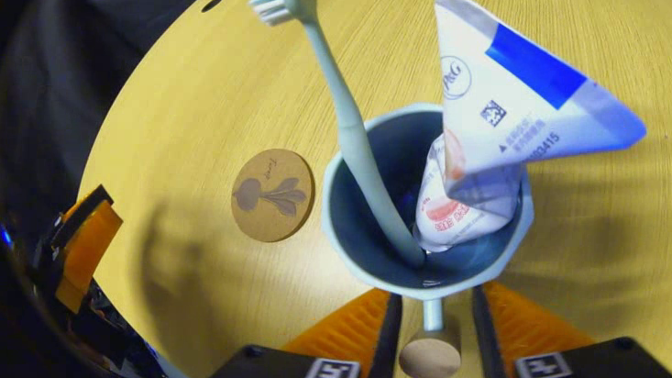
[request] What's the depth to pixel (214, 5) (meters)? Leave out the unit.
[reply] 0.454
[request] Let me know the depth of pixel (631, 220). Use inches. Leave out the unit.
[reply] 5.1
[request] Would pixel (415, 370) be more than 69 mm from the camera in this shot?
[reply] Yep
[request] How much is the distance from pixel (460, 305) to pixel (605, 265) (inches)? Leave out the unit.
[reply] 4.3
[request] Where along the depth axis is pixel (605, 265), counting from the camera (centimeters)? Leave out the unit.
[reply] 13.2
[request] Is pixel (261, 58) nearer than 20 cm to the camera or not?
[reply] Nope
